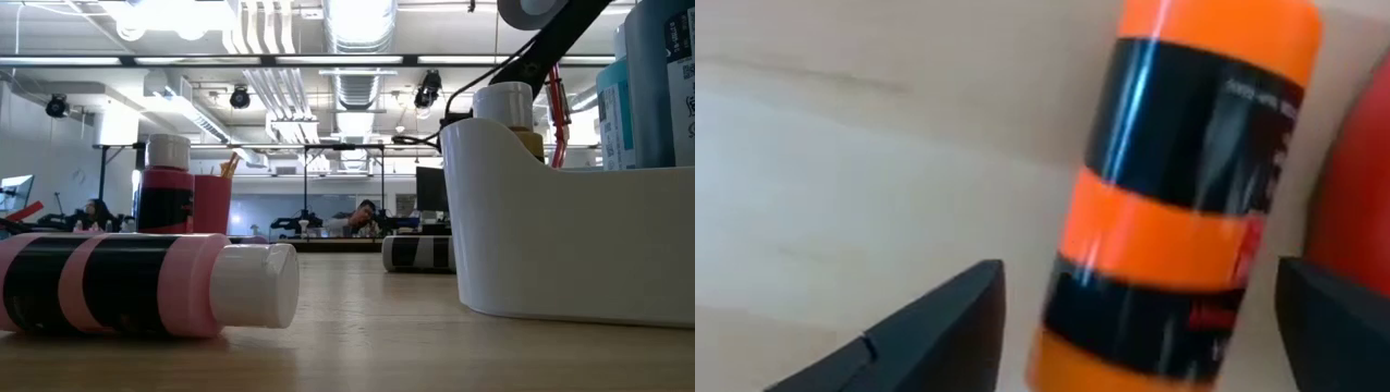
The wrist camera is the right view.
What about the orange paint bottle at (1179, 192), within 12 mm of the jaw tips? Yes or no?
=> no
